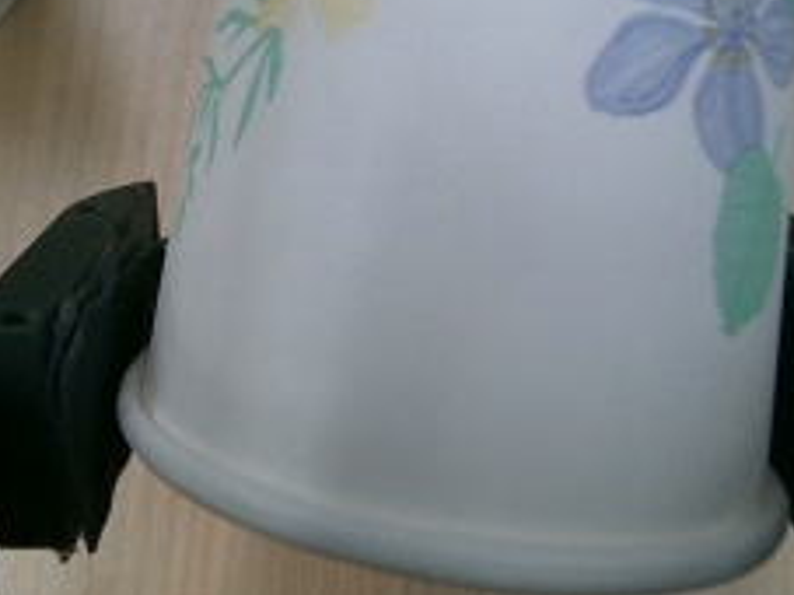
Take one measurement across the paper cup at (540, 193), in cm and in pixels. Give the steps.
Physical span ≈ 5.5 cm
Endpoints: (186, 177), (784, 204)
Span in the image = √((784 − 186)² + (204 − 177)²) = 599 px
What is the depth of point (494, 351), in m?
0.06
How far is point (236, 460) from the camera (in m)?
0.07
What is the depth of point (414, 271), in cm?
6.1
